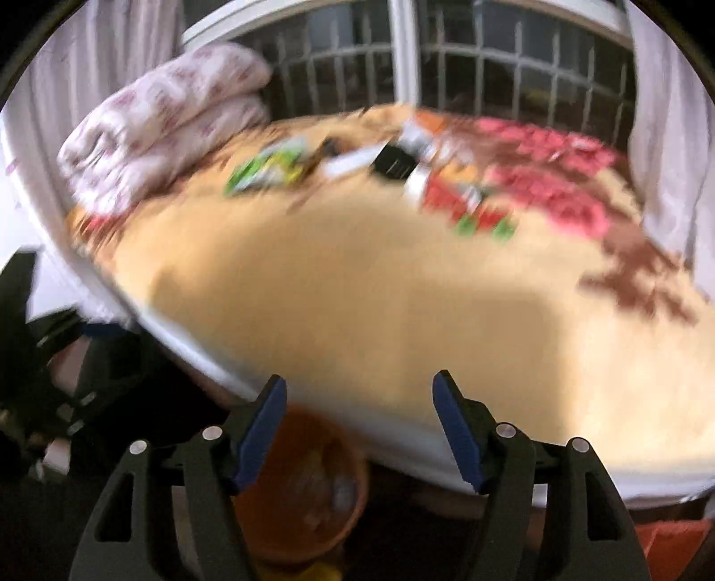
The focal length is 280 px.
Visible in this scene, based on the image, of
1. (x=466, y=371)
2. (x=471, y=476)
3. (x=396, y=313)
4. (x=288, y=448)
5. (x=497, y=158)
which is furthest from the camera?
(x=288, y=448)

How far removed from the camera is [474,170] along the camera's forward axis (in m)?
0.294

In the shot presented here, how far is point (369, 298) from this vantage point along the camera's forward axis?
0.180m

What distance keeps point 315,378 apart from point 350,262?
0.089 metres

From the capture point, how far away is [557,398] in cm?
12.2

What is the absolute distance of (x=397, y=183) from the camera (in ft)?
1.121

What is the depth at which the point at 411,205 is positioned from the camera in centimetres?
30.4

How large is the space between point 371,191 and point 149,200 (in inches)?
17.40

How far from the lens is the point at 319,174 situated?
0.374 metres

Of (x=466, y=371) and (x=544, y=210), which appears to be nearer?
(x=466, y=371)

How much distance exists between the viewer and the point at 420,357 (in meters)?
0.152

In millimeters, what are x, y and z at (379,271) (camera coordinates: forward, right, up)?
(197, 14, 28)

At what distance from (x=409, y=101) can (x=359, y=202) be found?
0.496 m

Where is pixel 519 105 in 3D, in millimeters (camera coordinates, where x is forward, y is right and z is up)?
(511, 449, 576)

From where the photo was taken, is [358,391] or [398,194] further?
[398,194]

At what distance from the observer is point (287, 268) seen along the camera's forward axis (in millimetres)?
205

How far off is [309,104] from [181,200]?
69.3 cm

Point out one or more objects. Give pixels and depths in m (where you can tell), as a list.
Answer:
- barred window (447, 67)
- green-yellow wrapper (268, 168): 0.320 m
- tan blanket (402, 304): 0.174 m
- rolled floral quilt (170, 121): 0.393 m
- black packet (393, 163): 0.315 m
- orange bin (309, 487): 0.481 m
